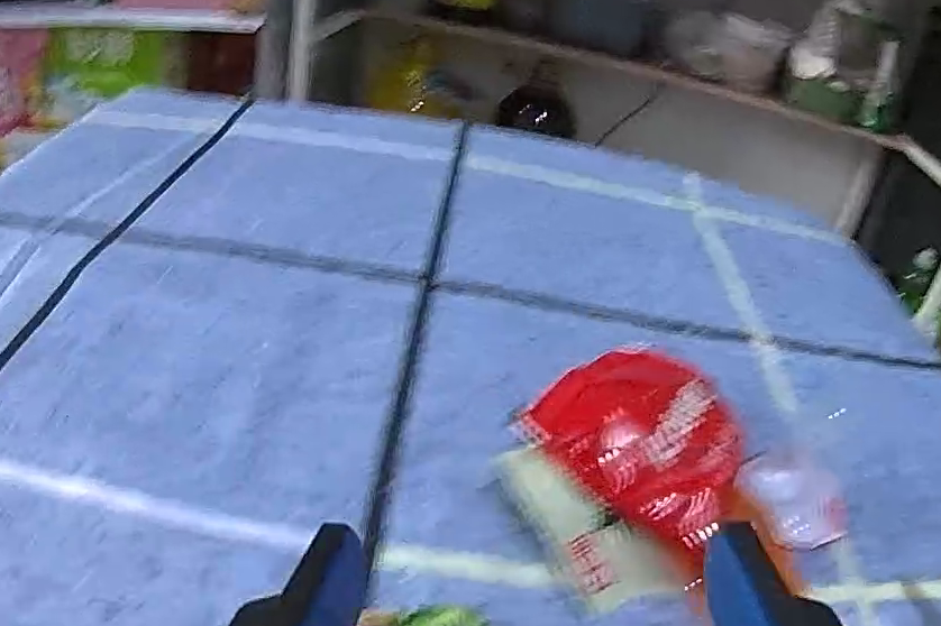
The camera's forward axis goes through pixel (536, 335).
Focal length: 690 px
so where's the pale packet relative to the camera? x, y, z please, in metres, axes x right, y down, z forward. [0.015, 0.055, 0.200]
From the gripper camera's point of view, where exactly is the red wrapper? Please answer with x, y, z in metres using the axes x right, y down, z forward. [0.034, 0.029, 0.217]
